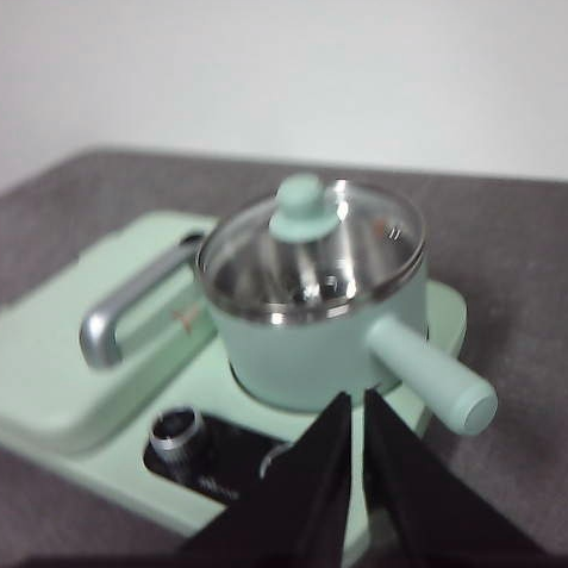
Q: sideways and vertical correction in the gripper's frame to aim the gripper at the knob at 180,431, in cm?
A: Move the gripper 10.9 centimeters to the left and 13.8 centimeters down.
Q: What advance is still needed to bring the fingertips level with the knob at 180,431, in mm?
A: 175 millimeters forward.
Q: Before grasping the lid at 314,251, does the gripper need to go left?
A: Yes.
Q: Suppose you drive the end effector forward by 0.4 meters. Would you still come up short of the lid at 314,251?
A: No.
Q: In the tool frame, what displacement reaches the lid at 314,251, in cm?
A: Using the gripper's own axes, the move from the fingertips to the lid at 314,251 is 2.7 centimeters to the left, 3.8 centimeters down and 23.3 centimeters forward.
